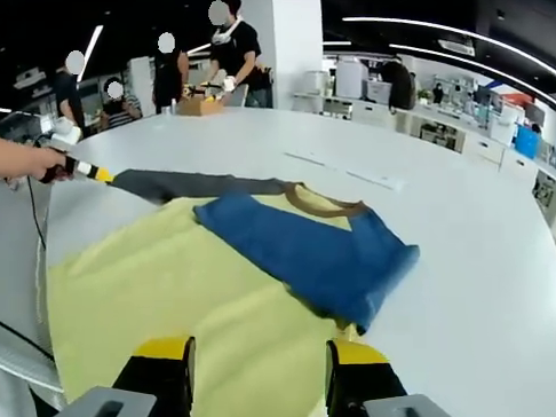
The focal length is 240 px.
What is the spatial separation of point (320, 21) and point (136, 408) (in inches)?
165.97

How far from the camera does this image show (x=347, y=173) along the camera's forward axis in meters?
0.500

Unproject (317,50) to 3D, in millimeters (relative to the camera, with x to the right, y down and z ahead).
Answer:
(647, -2379, 3085)

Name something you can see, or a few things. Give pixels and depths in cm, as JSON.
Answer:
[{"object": "yellow template", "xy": [177, 307], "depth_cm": 20.7}, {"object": "soft blue garment", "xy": [320, 256], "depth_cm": 27.0}]

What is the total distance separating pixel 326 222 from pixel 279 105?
2.931 m

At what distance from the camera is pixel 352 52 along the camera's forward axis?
4943mm

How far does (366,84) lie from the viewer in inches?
87.54

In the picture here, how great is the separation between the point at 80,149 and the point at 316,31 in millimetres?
3494

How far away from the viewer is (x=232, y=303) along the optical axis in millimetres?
215

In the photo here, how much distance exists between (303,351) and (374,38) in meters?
6.647

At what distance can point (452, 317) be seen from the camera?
0.189 metres

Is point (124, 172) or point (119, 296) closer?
point (119, 296)

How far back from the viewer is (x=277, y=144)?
674mm

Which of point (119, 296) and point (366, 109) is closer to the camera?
point (119, 296)

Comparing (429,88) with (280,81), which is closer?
(280,81)

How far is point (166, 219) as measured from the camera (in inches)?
13.29

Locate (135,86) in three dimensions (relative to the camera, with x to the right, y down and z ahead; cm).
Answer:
(-329.9, -300.8, 454.5)

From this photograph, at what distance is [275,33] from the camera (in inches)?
98.06
